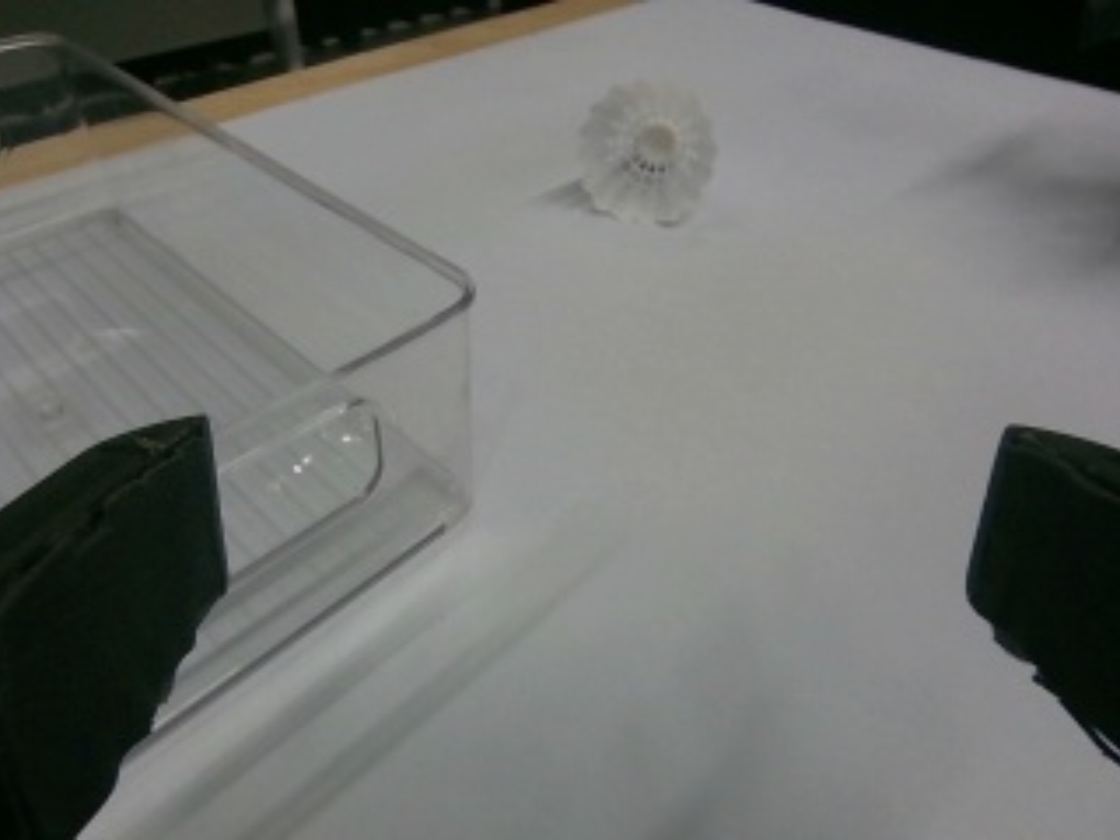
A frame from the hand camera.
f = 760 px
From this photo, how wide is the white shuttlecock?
That'd be about 0.059 m.
